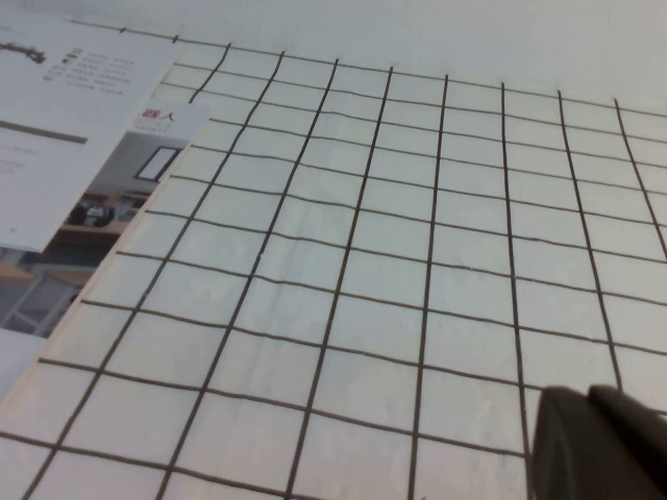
(1) Tell me how far into the scene point (168,180) sits, measured from the camera.
A) 64.8 cm B) 164.1 cm C) 40.7 cm D) 103.1 cm
Solution: C
(2) Work out how far point (439,39) is from the camera's viewpoint.
A) 22.4 cm B) 83.0 cm C) 53.6 cm D) 34.6 cm
Solution: C
(3) camera to point (452,179) longer than camera to point (60,342)?
A) No B) Yes
Solution: B
(4) Range to point (304,250)?
A) 36.8 cm B) 26.0 cm C) 52.1 cm D) 18.4 cm
Solution: A
(5) Point (266,268) is how far from the camera?
A) 22.9 cm B) 14.8 cm C) 9.6 cm D) 35.4 cm
Solution: D
(6) How far from the camera would you say point (416,67) is?
A) 120.5 cm B) 55.4 cm C) 25.5 cm
Solution: B
